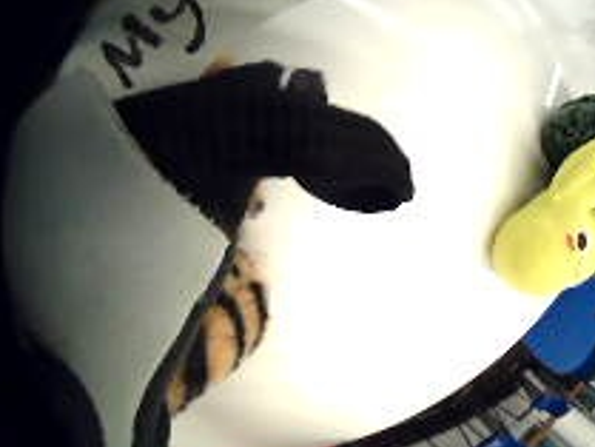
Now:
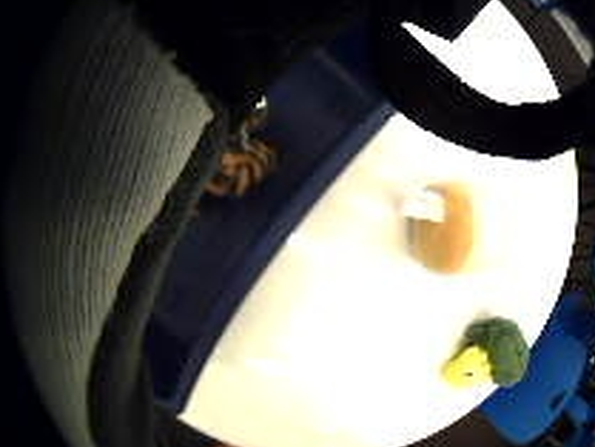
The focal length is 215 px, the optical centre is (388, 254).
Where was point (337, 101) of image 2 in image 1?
out of view
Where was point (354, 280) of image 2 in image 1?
out of view
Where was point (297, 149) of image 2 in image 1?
out of view
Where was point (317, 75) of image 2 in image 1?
out of view
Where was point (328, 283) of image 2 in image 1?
out of view
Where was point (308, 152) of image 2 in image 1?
out of view
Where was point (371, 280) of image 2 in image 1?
out of view
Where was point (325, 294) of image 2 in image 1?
out of view
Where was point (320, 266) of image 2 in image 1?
out of view
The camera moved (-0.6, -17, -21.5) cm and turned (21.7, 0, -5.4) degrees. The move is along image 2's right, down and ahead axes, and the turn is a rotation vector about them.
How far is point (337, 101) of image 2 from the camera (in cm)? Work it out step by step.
In image 1: out of view, so can't triangulate
Depth ≈ 22.7 cm
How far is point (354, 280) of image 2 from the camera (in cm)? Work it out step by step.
In image 1: out of view, so can't triangulate
Depth ≈ 26.7 cm
